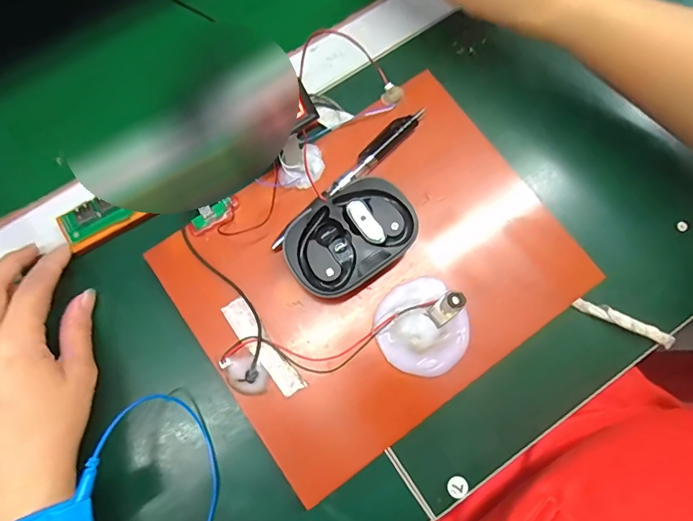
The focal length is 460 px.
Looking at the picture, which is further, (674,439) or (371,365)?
(371,365)

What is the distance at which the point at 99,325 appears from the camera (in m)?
0.315

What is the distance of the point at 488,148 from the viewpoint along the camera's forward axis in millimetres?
333

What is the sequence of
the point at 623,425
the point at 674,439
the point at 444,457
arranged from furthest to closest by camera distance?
1. the point at 444,457
2. the point at 623,425
3. the point at 674,439

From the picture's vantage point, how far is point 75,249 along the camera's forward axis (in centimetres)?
32.4

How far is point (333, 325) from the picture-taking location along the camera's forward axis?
31.0 cm

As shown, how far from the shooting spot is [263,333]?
1.006 feet

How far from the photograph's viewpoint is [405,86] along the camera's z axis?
1.127 feet

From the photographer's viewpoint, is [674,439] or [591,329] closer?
[674,439]

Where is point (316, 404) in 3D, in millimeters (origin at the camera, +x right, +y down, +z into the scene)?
(-20, 95, 301)

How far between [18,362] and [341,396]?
0.190m

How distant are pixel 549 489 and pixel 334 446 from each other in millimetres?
129

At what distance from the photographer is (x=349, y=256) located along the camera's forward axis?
293 mm

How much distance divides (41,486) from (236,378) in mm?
115

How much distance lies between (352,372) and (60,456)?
0.577 ft

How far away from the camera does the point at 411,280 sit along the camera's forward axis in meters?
0.314

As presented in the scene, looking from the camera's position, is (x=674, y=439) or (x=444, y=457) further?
(x=444, y=457)

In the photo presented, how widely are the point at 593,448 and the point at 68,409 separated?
1.017 feet

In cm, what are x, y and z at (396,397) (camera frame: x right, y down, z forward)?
(3.3, 9.1, 30.3)

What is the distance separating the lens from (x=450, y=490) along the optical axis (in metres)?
0.300

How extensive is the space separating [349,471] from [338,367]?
0.217ft

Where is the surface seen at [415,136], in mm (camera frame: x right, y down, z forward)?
(50, -90, 333)

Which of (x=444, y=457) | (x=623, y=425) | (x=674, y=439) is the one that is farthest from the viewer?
(x=444, y=457)
